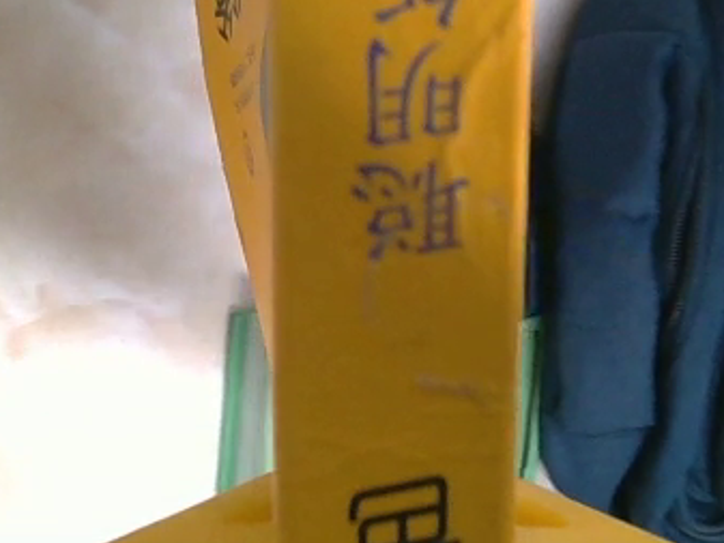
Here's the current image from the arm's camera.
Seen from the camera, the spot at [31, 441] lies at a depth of 0.214 m.
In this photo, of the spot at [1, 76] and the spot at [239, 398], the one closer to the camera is the spot at [1, 76].
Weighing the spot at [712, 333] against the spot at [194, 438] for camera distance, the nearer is the spot at [194, 438].
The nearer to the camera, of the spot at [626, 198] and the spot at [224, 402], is the spot at [224, 402].
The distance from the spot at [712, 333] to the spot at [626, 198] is 0.069 m.
